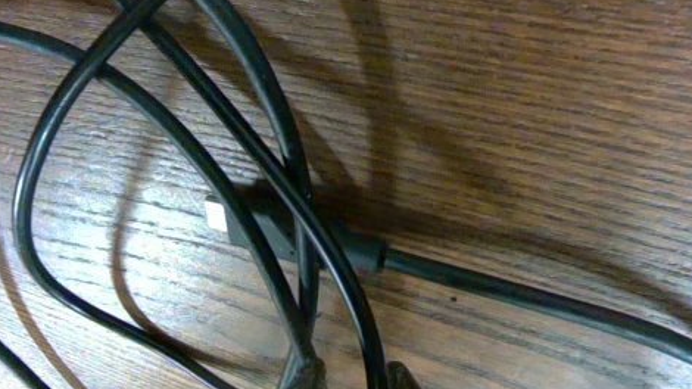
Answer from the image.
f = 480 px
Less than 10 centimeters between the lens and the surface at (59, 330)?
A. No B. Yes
A
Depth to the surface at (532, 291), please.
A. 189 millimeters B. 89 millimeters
B
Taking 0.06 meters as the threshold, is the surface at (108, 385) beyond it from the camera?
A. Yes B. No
A
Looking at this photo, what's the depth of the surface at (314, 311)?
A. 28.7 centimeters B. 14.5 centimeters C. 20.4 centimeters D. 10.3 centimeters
D
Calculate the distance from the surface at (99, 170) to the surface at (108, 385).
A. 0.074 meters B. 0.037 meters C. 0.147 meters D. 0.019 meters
A
